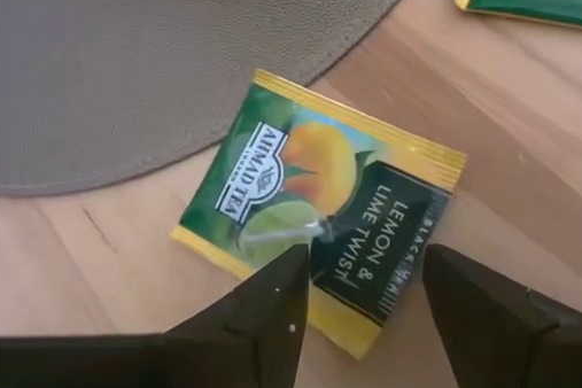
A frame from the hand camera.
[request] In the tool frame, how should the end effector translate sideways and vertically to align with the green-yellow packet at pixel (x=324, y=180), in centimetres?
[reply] left by 1 cm and up by 2 cm
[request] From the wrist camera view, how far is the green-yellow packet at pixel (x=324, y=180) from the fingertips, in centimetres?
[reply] approx 3 cm
